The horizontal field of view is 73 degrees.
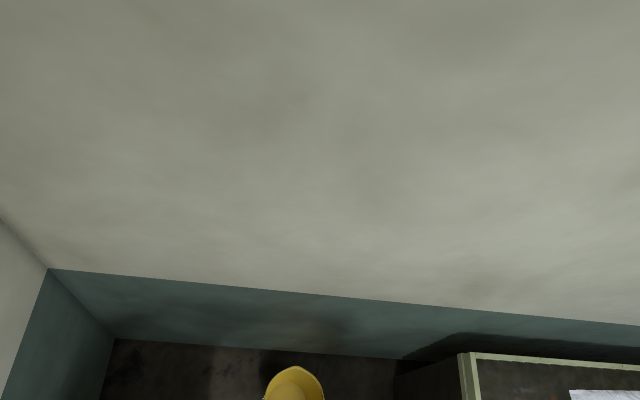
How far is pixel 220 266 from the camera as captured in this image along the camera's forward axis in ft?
4.056

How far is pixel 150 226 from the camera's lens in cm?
101.7

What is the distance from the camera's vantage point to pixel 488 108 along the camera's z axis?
0.628 metres

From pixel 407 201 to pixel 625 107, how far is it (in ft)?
1.279

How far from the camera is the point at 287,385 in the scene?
7.402ft

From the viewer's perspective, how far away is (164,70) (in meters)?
0.584

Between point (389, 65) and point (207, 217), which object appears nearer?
point (389, 65)

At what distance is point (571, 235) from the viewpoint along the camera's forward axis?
0.986 m

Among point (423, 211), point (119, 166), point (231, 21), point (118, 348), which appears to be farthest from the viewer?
point (118, 348)

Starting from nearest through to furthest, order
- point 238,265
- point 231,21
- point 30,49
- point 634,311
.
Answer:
1. point 231,21
2. point 30,49
3. point 238,265
4. point 634,311

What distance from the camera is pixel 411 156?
0.738 meters

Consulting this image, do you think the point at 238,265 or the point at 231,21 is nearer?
the point at 231,21

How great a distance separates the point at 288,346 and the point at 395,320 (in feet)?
2.490

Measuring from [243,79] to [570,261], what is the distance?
978 mm

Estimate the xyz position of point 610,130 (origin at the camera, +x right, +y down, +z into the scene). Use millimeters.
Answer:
(446, -107, 662)

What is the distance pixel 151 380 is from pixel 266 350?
58.4 centimetres

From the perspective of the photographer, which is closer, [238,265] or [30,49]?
[30,49]

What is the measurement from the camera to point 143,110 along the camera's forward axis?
2.154 feet

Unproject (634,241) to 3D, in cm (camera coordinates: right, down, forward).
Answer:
(73.2, 9.7, 100.3)

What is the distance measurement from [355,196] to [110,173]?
1.552ft

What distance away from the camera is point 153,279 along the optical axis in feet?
4.450

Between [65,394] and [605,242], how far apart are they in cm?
182.0

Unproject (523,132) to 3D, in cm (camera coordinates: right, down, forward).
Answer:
(31.8, -10.5, 67.3)
